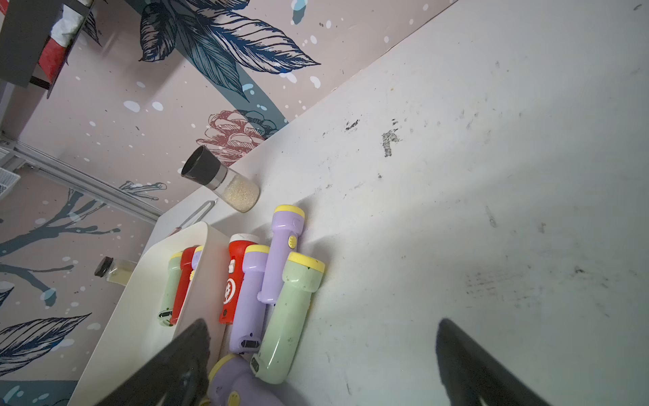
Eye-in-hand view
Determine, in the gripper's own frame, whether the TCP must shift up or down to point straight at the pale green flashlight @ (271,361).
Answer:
down
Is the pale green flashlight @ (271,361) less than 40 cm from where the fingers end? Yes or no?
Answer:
yes
